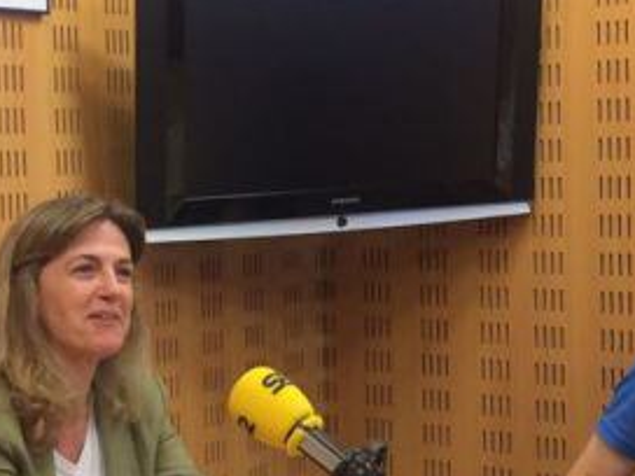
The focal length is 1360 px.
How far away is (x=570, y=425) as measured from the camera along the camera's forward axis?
4070 millimetres

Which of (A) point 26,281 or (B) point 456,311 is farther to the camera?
(B) point 456,311

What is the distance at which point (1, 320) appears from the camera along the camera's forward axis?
2.38m

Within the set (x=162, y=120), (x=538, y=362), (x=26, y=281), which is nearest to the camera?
(x=26, y=281)

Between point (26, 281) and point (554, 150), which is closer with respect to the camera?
point (26, 281)

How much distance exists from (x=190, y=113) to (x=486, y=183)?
0.95m

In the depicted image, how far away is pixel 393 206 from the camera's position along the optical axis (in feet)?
12.8

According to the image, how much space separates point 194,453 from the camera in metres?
3.99

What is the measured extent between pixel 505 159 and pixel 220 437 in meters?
1.17

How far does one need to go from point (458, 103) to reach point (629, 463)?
1.51 m

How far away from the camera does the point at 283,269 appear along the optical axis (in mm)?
4296

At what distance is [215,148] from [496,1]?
927mm

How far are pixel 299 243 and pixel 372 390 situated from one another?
527 mm

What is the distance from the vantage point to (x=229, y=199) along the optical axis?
364 cm

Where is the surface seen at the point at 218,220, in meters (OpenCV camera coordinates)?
(-0.27, -0.05, 3.63)

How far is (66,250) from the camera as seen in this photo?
95.9 inches

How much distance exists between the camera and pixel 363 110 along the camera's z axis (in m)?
3.79

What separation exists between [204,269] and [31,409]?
1.73 meters

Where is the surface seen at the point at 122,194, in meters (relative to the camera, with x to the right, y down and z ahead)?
(-0.54, -0.12, 3.71)

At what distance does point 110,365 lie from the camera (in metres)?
2.51

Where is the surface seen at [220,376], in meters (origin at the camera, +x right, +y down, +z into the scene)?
(-0.29, 0.41, 4.06)

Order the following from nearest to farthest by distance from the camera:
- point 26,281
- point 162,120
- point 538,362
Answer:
point 26,281 < point 162,120 < point 538,362

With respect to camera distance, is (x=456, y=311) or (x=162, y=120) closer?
(x=162, y=120)
